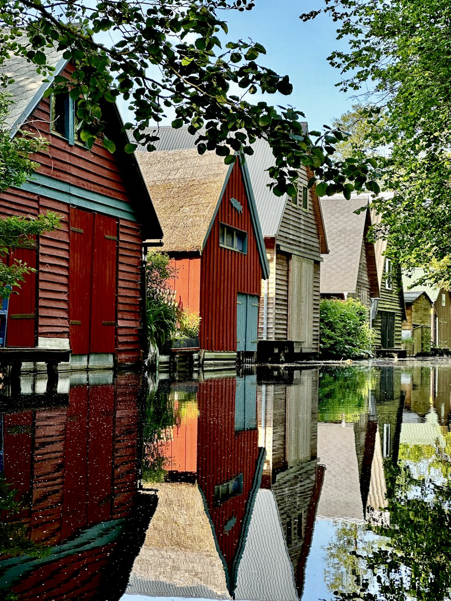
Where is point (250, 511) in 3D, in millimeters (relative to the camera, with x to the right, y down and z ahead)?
(130, 1123, 3893)

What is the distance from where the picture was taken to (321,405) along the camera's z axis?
1052 centimetres

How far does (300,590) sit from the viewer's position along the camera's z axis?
270 cm

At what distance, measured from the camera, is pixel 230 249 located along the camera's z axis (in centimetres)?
2522

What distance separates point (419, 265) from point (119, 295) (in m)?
8.10

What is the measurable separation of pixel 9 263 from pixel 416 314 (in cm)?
4202

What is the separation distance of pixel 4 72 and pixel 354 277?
23.4 metres

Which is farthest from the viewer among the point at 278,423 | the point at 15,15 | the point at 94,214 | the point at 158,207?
the point at 158,207

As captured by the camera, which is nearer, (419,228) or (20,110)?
(20,110)

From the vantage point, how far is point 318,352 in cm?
3388

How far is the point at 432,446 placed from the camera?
641 centimetres

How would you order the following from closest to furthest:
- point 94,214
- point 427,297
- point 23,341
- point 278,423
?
point 278,423, point 23,341, point 94,214, point 427,297

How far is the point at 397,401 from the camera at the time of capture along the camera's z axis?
37.7ft

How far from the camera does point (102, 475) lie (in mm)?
4699

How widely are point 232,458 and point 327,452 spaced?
0.92 m

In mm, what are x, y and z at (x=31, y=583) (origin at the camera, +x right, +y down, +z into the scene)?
(-696, 1015, 2627)

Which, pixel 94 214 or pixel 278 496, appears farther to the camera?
pixel 94 214

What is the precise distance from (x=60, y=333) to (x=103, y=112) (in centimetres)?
542

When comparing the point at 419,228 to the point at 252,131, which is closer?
the point at 252,131

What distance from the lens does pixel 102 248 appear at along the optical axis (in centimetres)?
1817

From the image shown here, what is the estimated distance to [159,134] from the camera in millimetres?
30906

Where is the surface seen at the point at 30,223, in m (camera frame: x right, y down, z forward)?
(-3.06, -1.21, 11.52)

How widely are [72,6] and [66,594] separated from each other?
434cm
